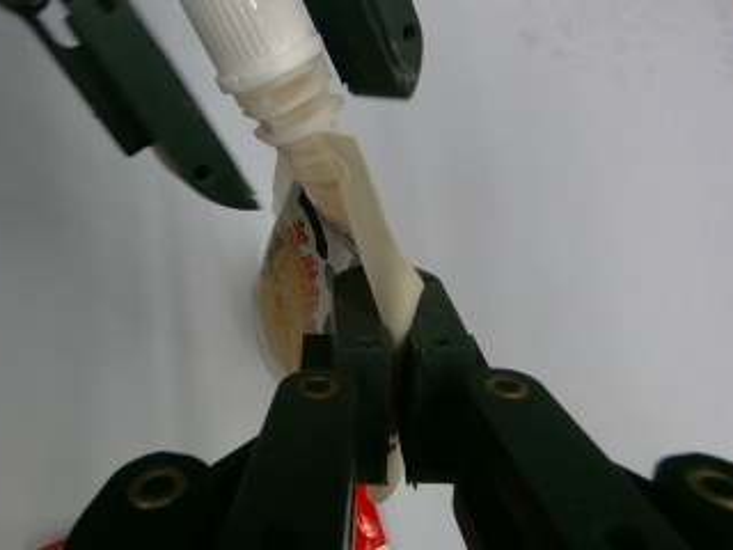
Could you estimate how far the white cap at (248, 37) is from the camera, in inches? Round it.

around 3 inches

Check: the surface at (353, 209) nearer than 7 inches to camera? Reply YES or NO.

YES

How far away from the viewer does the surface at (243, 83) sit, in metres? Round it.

around 0.08 metres

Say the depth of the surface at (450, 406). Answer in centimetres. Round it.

around 8 centimetres

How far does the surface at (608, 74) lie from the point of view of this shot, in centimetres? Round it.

around 34 centimetres

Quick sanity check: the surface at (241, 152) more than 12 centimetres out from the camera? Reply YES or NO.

YES

